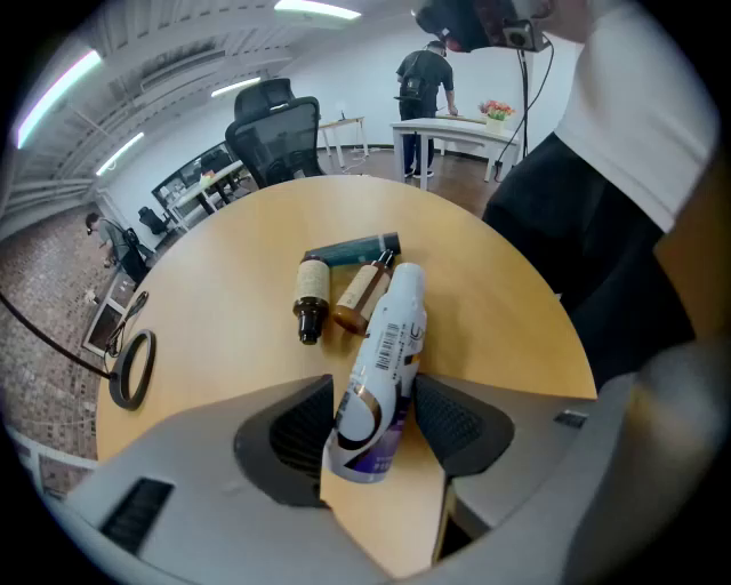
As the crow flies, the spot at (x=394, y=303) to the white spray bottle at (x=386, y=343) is 0.026 m.
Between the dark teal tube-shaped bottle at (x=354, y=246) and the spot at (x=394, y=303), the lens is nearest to the spot at (x=394, y=303).
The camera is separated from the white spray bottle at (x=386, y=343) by 0.095 m.
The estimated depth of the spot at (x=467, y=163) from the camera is 2.613 m.
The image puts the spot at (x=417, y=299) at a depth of 0.110 m.
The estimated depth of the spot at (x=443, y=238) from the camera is 0.196 m.
